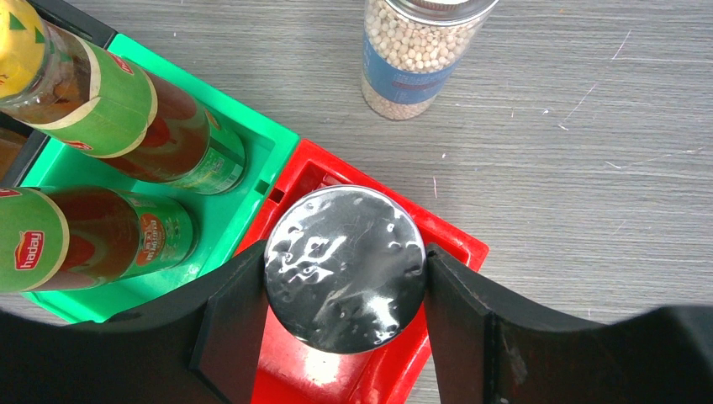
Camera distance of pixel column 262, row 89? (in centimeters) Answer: About 28 cm.
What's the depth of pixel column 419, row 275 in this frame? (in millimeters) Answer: About 121 mm.
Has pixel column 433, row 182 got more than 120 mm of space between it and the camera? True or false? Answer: True.
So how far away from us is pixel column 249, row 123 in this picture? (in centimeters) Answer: About 20 cm.
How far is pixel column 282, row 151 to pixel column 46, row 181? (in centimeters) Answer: About 13 cm.
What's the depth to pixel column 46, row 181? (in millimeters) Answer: About 200 mm.
